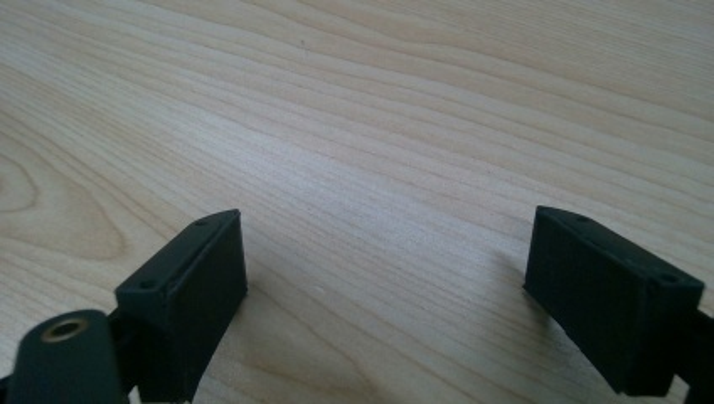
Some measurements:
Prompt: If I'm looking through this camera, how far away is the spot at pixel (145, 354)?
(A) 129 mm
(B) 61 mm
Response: (B)

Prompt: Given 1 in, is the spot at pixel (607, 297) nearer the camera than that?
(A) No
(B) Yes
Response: (A)

